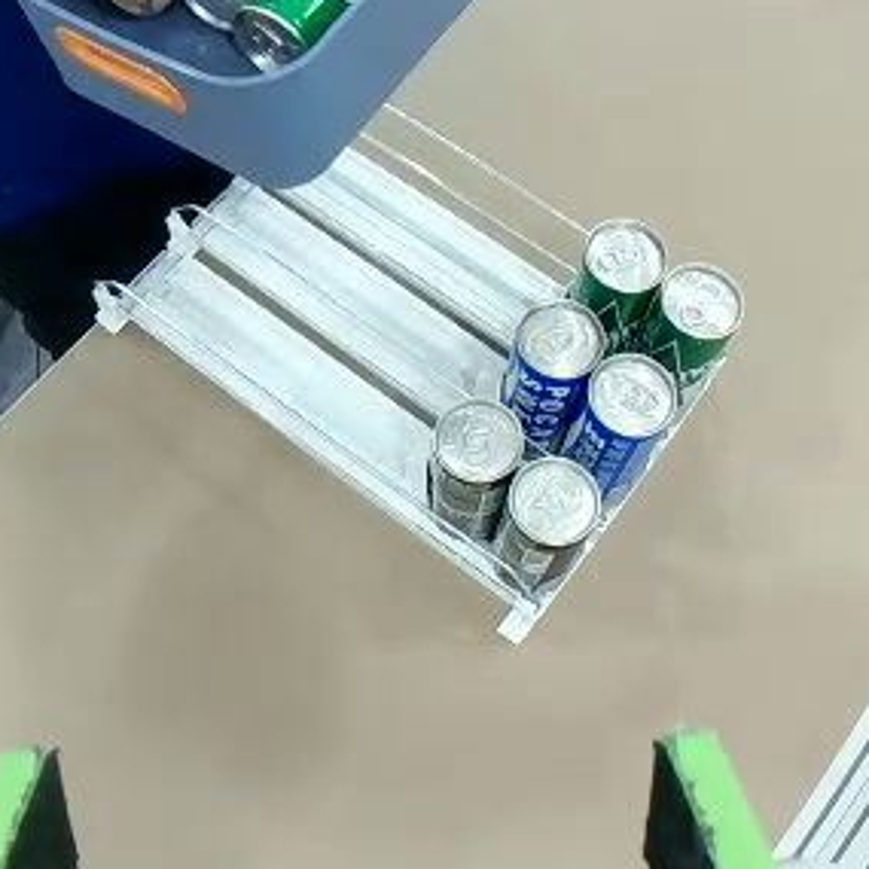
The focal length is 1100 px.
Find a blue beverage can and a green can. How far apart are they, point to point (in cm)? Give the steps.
Blue beverage can: pixel (632, 388), depth ≈ 60.6 cm
Green can: pixel (699, 306), depth ≈ 62.6 cm
Difference in the image plane ≈ 6.9 cm
Depth difference = 62.6 - 60.6 = 2.0 cm
Straight-line distance = sqrt(difference in the image plane^2 + depth difference^2) = sqrt(6.9^2 + 2.0^2) = 7.2 cm
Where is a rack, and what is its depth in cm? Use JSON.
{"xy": [346, 303], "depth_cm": 78.6}
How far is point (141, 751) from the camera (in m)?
0.671
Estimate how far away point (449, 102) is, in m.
0.861
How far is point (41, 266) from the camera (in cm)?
95.3
